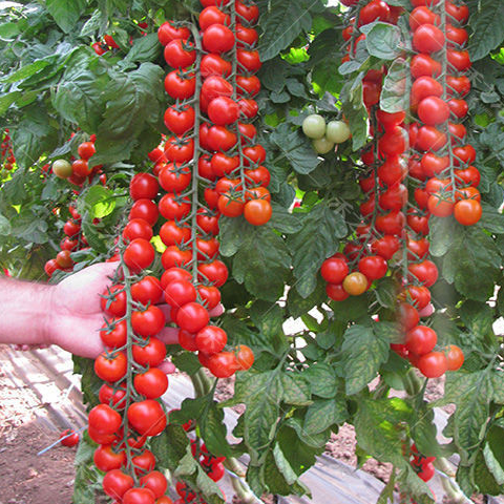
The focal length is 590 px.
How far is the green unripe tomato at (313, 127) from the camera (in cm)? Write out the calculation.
Opposite edges: (314, 113), (314, 140)
Physical span: about 3.8 cm
Apparent span = 140 - 113 = 27 px
Distance from the camera = focal length * physical span / apparent span = 590 * 3.8 / 27 = 83.0 cm
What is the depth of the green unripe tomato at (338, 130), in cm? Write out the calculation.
Opposite edges: (325, 132), (350, 132)
Physical span: about 3.6 cm
Apparent span = 350 - 325 = 25 px
Distance from the camera = focal length * physical span / apparent span = 590 * 3.6 / 25 = 85.0 cm
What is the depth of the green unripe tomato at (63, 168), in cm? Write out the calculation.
Opposite edges: (51, 169), (72, 169)
Physical span: about 4.2 cm
Apparent span = 72 - 51 = 21 px
Distance from the camera = focal length * physical span / apparent span = 590 * 4.2 / 21 = 118.0 cm
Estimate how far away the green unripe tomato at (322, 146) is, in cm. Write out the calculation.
Opposite edges: (315, 151), (331, 140)
Physical span: about 2.8 cm
Apparent span = sqrt((331 - 315)^2 + (151 - 140)^2) = 19 px
Distance from the camera = focal length * physical span / apparent span = 590 * 2.8 / 19 = 86.9 cm
